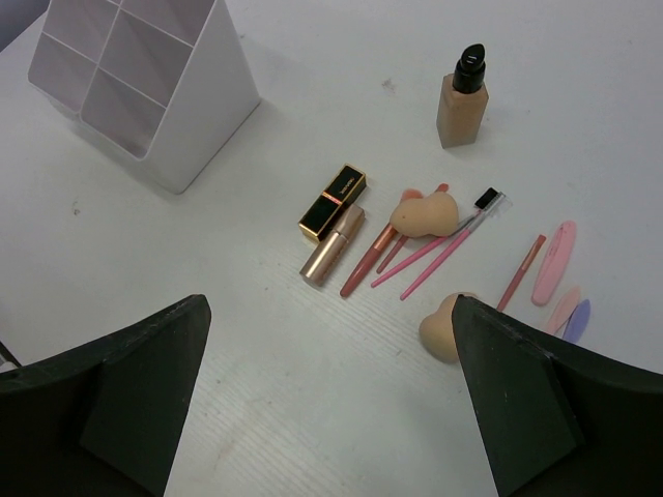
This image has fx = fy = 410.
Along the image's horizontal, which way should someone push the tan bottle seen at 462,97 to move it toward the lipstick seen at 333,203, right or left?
left
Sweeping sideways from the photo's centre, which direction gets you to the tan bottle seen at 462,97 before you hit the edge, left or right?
right
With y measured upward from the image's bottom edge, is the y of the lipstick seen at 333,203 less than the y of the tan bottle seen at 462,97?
yes
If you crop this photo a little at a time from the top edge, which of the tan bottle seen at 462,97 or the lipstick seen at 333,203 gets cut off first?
the tan bottle
